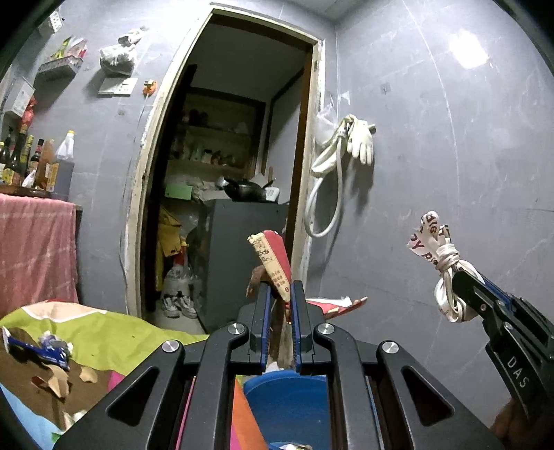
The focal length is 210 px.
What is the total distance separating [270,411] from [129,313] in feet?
2.067

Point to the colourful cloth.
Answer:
(104, 332)

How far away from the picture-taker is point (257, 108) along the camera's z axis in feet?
6.705

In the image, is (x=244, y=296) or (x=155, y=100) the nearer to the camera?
(x=155, y=100)

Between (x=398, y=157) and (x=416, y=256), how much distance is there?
35.1 cm

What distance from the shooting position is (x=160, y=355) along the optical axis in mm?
56

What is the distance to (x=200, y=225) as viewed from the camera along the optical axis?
139.9 cm

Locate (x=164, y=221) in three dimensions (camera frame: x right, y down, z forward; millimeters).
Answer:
(-893, -91, 1497)

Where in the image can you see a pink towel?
(35, 249)

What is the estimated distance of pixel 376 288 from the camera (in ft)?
2.238

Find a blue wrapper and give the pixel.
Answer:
(39, 351)

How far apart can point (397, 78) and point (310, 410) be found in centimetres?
116.6

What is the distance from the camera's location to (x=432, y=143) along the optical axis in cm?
49.7

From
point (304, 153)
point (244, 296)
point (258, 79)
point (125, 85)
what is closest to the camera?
point (125, 85)

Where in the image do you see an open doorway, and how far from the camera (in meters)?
(235, 173), 2.053 meters

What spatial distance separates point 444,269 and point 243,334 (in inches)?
5.85

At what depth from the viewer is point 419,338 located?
48.0cm

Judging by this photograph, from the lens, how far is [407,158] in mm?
598

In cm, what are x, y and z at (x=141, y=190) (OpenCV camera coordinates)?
(-50.0, -15.8, 65.0)

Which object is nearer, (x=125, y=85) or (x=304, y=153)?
(x=125, y=85)

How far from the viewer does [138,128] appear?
0.603 meters
